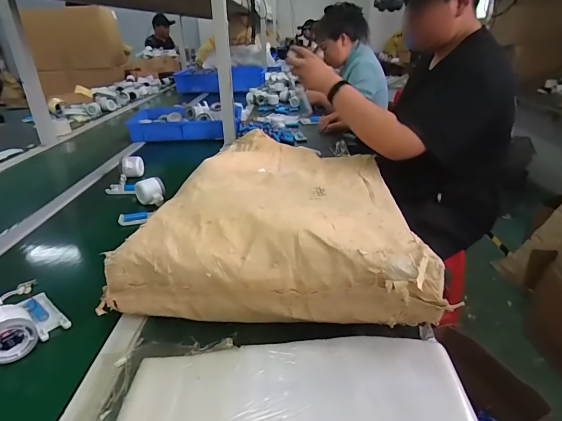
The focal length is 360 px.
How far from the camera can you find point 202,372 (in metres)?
0.425

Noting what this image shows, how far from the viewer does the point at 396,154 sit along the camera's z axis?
958 mm

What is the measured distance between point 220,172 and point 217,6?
2.052 ft

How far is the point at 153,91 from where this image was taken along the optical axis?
7.602ft

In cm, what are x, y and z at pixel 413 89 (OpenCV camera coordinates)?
(44.9, -41.1, 121.5)

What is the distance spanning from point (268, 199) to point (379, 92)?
134.1 centimetres

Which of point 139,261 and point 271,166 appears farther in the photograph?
point 271,166

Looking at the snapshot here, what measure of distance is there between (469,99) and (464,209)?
1.267 feet

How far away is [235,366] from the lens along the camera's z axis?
431 mm

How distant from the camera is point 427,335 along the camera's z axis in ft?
1.584

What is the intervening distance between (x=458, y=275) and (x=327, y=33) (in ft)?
4.076

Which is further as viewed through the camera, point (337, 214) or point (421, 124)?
point (421, 124)

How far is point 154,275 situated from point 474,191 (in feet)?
3.599

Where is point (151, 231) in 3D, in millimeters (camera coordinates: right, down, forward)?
(-184, 30, 508)

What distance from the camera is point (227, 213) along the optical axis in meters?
0.521

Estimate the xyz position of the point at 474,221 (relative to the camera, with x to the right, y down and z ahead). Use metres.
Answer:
(0.669, 0.037, 1.237)

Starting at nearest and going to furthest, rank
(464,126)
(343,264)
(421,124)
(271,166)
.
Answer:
(343,264), (271,166), (464,126), (421,124)

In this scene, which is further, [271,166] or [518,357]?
[518,357]

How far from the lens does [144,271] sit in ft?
1.571

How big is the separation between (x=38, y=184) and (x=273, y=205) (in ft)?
3.663

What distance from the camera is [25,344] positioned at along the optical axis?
0.462 m

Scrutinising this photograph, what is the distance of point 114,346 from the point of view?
18.74 inches

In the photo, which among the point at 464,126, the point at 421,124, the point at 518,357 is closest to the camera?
the point at 464,126
